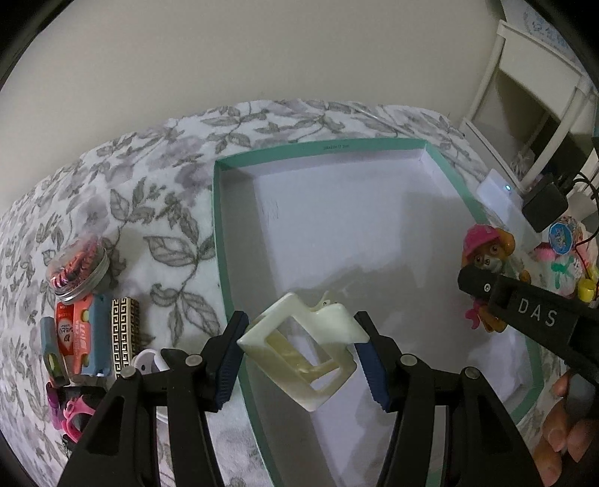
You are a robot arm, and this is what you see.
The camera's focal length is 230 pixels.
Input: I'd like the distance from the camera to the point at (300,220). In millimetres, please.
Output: Roughly 181 mm.
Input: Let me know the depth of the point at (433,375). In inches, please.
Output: Looks like 2.7 in.
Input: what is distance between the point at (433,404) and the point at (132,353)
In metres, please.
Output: Close to 0.174 m.
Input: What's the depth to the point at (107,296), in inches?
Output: Roughly 5.6 in.
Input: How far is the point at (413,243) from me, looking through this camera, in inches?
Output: About 6.9 in.
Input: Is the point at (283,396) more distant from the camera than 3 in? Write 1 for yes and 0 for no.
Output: 1
